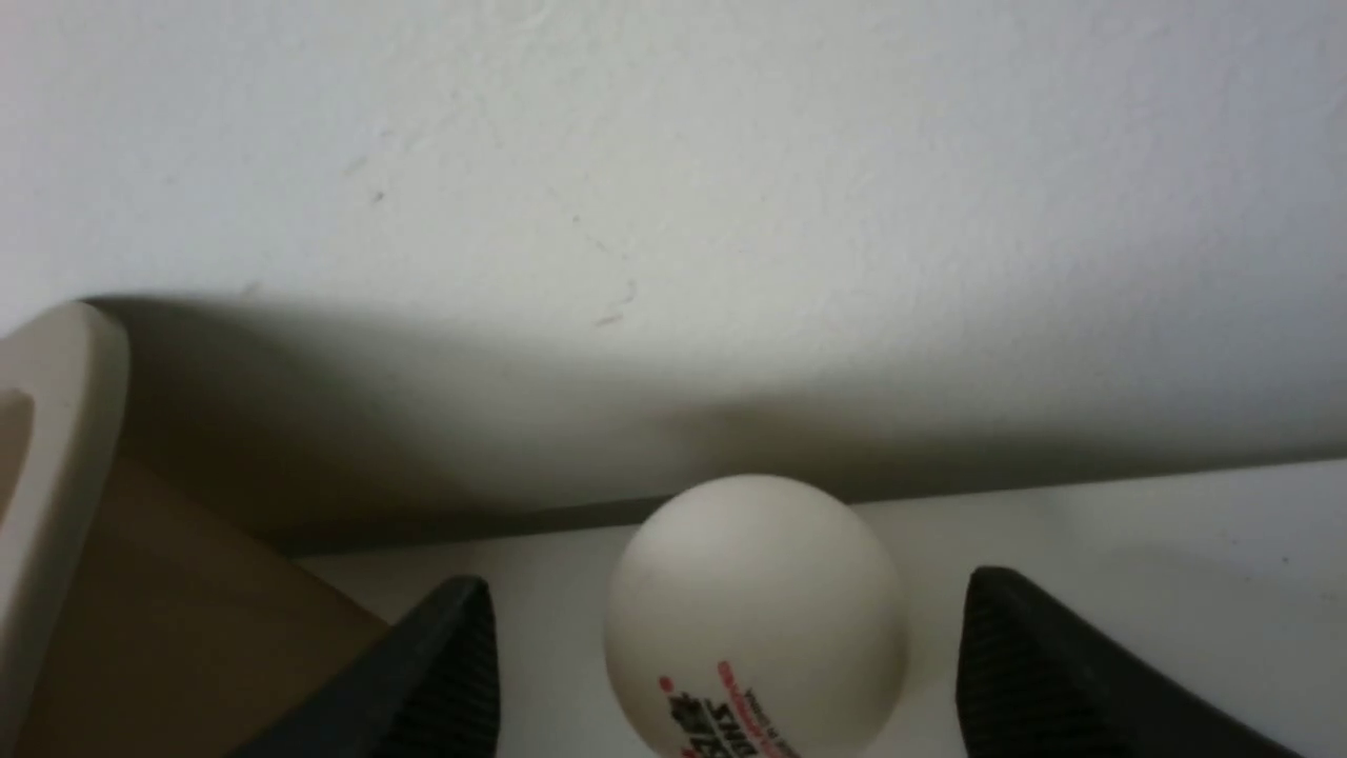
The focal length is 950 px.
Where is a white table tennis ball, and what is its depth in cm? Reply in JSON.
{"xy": [755, 630], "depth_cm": 10.9}
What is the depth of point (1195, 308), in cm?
9.8
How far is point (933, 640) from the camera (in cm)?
13.2
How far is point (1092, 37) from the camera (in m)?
0.068
